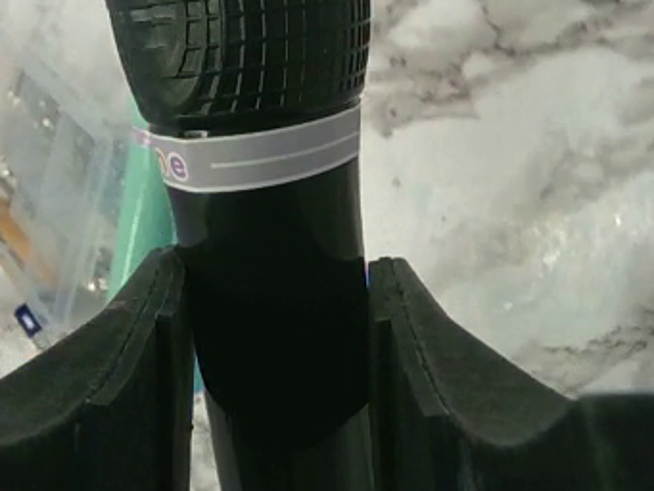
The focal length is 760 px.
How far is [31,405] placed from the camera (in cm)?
7.9

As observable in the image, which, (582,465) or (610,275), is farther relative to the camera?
(610,275)

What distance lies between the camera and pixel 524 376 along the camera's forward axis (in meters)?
0.09

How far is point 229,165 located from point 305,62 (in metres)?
0.02

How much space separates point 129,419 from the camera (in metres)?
0.09

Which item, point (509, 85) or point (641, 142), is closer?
point (641, 142)

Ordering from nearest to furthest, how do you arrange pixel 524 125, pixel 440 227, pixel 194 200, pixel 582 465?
pixel 582 465, pixel 194 200, pixel 524 125, pixel 440 227

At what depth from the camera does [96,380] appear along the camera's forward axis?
86 millimetres

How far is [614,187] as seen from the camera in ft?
0.82

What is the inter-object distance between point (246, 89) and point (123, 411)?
0.05 m

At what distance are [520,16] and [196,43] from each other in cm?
19.5

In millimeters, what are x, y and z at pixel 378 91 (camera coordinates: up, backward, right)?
(66, -318, 22)

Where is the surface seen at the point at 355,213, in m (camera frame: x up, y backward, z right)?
(0.006, -0.128, 0.005)

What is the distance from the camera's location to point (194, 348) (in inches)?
5.09

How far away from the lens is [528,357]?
0.28 metres

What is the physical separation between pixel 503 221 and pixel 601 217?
3.8 cm

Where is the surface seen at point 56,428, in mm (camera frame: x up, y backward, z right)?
(-16, -67, -23)

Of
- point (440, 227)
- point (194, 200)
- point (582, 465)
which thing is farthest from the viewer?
point (440, 227)

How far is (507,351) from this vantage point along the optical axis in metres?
0.28

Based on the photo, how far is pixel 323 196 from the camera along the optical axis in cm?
11.8

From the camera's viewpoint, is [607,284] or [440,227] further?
[440,227]

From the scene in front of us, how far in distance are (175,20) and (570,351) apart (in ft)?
0.67

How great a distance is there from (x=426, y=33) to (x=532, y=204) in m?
0.08
